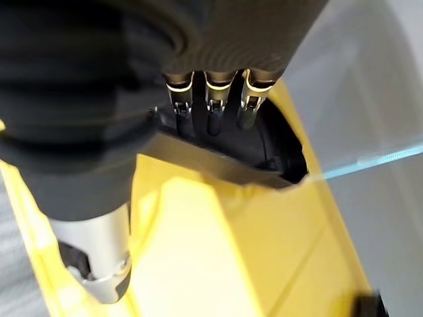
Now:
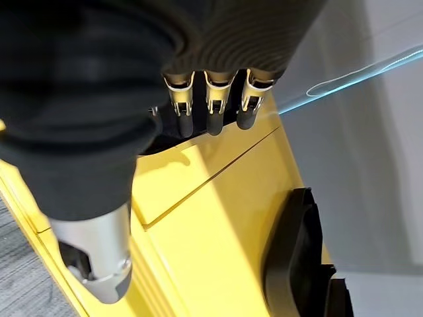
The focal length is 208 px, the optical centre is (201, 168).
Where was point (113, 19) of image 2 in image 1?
on the gripper
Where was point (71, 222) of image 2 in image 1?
on the gripper
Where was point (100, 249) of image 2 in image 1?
on the gripper
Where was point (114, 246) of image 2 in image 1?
on the gripper
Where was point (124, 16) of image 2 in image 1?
on the gripper
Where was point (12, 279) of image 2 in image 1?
out of view
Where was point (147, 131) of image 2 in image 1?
on the gripper
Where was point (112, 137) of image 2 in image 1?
on the gripper
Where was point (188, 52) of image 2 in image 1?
on the gripper
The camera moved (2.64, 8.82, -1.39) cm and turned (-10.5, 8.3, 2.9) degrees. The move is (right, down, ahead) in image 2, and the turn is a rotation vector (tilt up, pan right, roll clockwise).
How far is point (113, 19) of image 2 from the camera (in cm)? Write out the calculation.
Match in image 1: it moves with the camera, so can't triangulate
Estimated depth ~ 4.2 cm
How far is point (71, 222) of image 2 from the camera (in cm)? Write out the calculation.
Match in image 1: it moves with the camera, so can't triangulate
Estimated depth ~ 6.2 cm
